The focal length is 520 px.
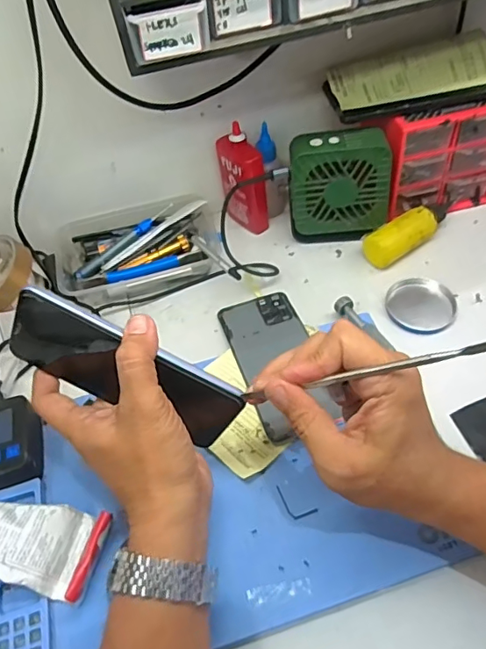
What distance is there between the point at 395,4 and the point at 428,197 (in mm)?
240

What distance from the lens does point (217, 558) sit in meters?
0.367

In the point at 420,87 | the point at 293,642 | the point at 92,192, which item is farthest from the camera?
the point at 92,192

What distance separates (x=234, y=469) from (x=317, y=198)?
280 millimetres

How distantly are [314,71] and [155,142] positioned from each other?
17.8 cm

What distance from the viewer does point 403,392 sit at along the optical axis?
0.291 metres

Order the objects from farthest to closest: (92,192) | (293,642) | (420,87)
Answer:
(92,192) > (420,87) > (293,642)

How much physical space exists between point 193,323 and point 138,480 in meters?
0.222

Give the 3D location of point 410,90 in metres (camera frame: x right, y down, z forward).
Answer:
(0.160, -0.225, 0.491)

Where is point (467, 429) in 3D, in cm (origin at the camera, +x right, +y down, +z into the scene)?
(18.2, 8.5, 41.7)

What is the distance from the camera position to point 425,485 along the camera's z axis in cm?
29.6

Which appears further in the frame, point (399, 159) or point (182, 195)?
point (182, 195)

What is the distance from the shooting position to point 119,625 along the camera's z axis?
0.940 feet

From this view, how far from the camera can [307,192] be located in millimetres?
515

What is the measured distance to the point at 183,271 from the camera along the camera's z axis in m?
0.534

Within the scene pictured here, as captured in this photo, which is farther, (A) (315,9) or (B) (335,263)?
(B) (335,263)

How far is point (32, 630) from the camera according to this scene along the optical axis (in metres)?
0.344

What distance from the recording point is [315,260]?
0.551 meters

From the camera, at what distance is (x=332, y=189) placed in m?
0.513

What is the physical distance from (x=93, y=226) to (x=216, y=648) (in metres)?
0.427

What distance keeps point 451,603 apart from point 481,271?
1.032 feet

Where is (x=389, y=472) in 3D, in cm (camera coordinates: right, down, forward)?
(8.3, 8.4, 29.1)

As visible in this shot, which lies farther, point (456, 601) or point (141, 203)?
point (141, 203)
